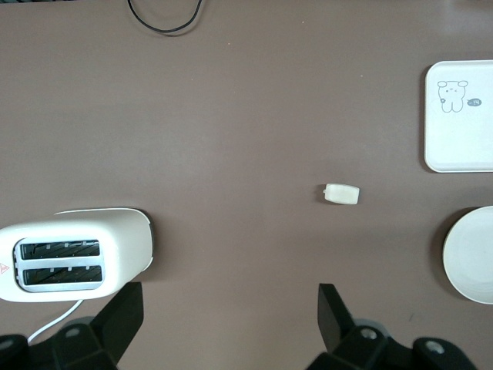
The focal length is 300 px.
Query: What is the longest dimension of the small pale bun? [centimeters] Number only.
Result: 7.0
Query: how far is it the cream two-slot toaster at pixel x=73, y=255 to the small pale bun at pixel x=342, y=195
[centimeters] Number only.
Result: 49.5
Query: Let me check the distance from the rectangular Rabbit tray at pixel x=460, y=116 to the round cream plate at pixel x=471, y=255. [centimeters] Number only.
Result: 28.8
